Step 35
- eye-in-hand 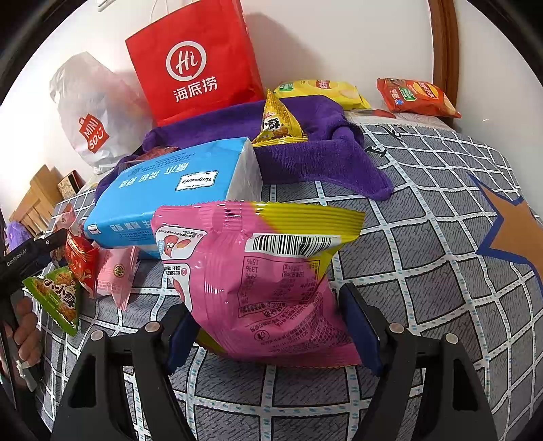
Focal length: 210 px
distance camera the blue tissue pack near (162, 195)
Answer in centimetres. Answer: The estimated depth of the blue tissue pack near (162, 195) from the camera is 12.1 centimetres.
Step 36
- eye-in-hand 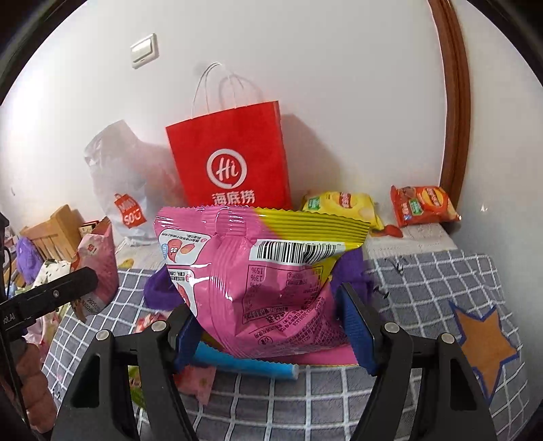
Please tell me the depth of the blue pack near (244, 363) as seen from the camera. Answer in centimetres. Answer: Seen from the camera, the blue pack near (244, 363) lies at a depth of 18.3 centimetres.
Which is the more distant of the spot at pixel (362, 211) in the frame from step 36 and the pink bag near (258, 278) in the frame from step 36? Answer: Of the spot at pixel (362, 211) in the frame from step 36 and the pink bag near (258, 278) in the frame from step 36, the one farther from the camera is the spot at pixel (362, 211) in the frame from step 36.
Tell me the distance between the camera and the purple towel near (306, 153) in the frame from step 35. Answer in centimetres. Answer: From the lens, the purple towel near (306, 153) in the frame from step 35 is about 17.2 centimetres away.
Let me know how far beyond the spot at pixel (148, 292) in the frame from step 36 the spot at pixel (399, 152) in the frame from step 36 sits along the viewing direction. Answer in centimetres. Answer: The extra depth of the spot at pixel (399, 152) in the frame from step 36 over the spot at pixel (148, 292) in the frame from step 36 is 14.4 centimetres.
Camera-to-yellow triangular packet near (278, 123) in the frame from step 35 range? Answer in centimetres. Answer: From the lens, the yellow triangular packet near (278, 123) in the frame from step 35 is about 23.1 centimetres away.
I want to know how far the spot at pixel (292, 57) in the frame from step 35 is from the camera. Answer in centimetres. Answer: The spot at pixel (292, 57) in the frame from step 35 has a depth from the camera of 34.4 centimetres.
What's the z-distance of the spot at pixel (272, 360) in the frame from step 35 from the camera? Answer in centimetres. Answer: The distance from the camera to the spot at pixel (272, 360) in the frame from step 35 comes out to 9.4 centimetres.
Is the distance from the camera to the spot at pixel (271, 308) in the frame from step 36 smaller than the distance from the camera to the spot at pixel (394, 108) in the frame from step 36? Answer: Yep
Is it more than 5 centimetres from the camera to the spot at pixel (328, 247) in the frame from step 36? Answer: Yep
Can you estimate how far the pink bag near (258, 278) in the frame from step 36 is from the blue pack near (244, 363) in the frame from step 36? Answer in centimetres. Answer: From the blue pack near (244, 363) in the frame from step 36 to the pink bag near (258, 278) in the frame from step 36 it is 16.3 centimetres.
